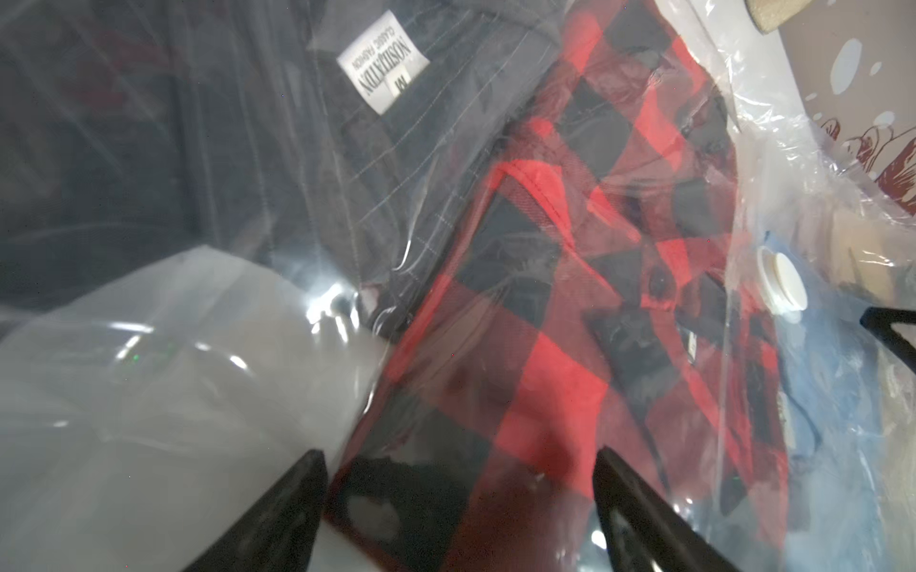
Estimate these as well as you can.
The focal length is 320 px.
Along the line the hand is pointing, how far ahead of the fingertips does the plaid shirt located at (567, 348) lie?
1.3 in
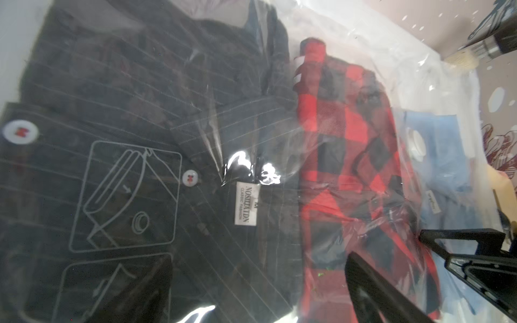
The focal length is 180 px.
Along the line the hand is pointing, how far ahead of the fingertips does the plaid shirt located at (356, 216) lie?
3.1 in
